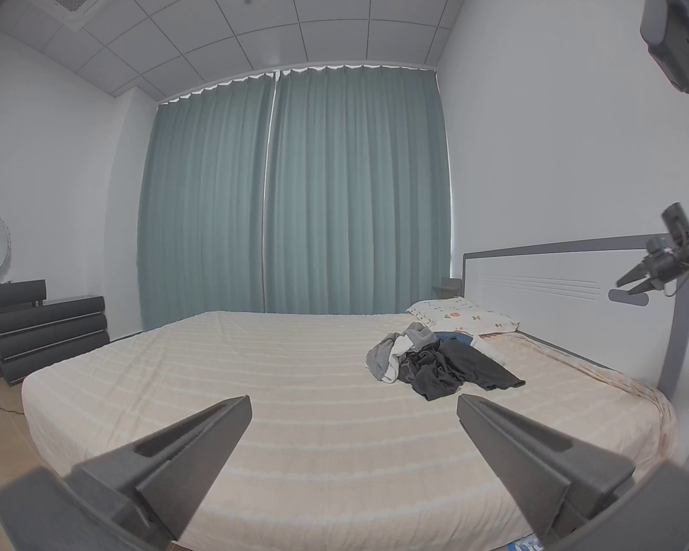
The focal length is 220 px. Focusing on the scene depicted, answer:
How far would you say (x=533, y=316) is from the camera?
2.745ft

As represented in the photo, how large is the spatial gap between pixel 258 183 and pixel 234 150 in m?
0.485

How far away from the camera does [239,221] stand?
2.000m

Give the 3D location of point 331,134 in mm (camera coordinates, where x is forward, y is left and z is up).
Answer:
(1933, 124, 1331)

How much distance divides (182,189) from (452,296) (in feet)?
9.302

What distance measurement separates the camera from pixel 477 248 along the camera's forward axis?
1.440 meters

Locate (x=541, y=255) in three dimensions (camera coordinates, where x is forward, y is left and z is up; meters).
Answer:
(0.802, -0.879, 0.105)

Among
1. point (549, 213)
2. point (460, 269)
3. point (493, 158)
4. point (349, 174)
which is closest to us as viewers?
point (549, 213)

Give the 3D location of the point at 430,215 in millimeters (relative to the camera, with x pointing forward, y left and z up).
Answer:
(1946, -777, 552)

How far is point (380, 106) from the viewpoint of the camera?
6.250ft

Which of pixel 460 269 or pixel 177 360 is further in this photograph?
pixel 460 269

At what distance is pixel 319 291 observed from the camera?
1994 mm

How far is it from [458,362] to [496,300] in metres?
0.774

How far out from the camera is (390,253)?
196.0 centimetres

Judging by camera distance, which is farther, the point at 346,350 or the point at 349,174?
the point at 349,174

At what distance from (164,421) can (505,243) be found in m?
1.615

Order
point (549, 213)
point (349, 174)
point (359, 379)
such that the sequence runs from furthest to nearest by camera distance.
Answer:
point (349, 174) > point (549, 213) > point (359, 379)

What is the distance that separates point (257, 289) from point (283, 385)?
5.096 feet

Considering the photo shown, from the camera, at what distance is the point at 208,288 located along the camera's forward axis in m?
2.045

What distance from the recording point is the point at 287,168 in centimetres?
196.3

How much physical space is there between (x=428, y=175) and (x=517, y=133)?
1.036 metres

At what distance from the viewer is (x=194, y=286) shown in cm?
205.2

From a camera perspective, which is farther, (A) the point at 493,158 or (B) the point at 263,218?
(B) the point at 263,218
